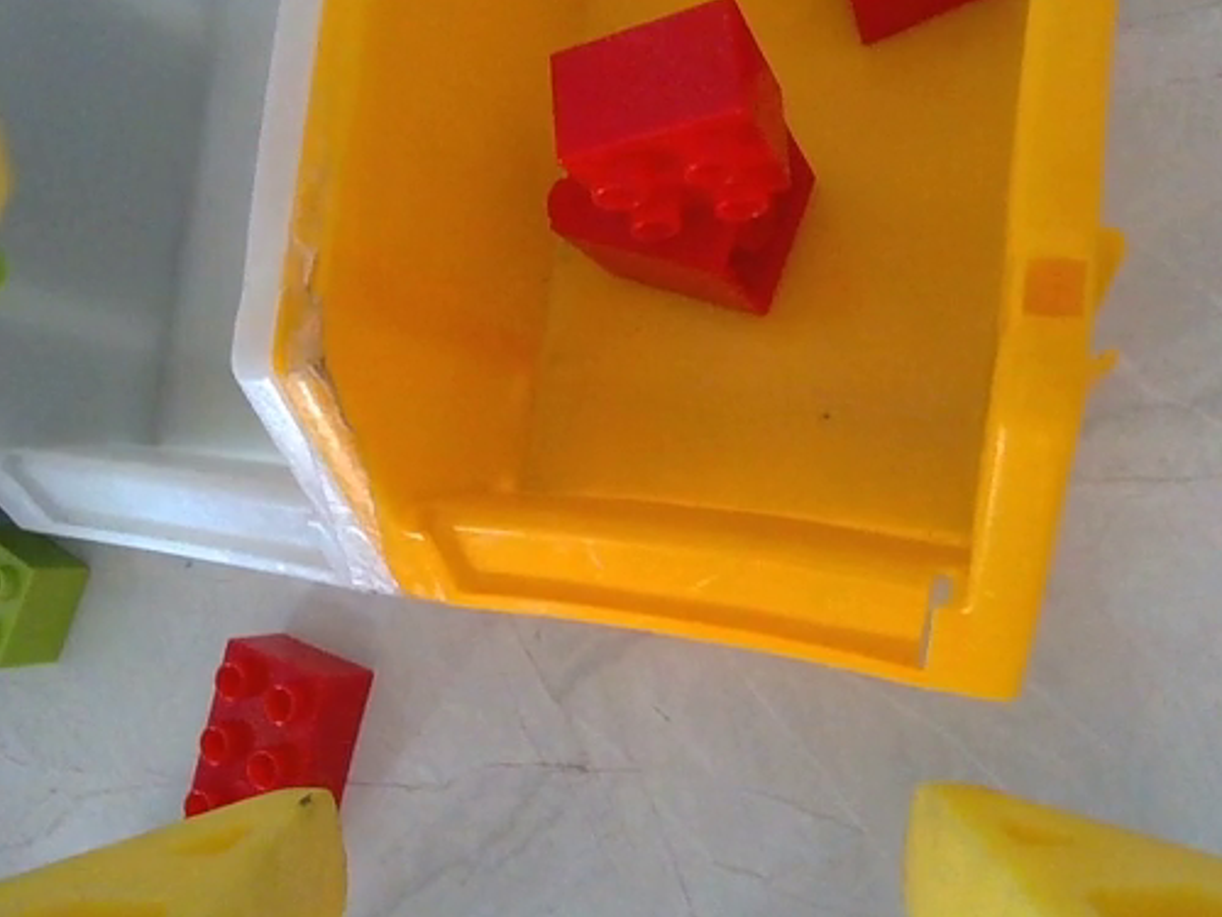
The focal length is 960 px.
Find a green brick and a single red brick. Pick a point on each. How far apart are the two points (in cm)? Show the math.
Green brick: at (6, 595), depth ≈ 26.4 cm
Single red brick: at (279, 725), depth ≈ 22.3 cm
Gap across the image ≈ 9.4 cm
Depth gap = 26.4 - 22.3 = 4.1 cm
Straight-line distance = sqrt(gap across the image^2 + depth gap^2) = sqrt(9.4^2 + 4.1^2) = 10.3 cm
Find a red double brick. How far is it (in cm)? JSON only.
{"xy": [678, 152], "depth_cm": 15.4}
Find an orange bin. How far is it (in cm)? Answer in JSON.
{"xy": [690, 558], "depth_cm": 16.7}
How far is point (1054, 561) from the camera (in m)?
0.183
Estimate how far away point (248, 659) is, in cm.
23.3
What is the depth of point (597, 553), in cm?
17.4
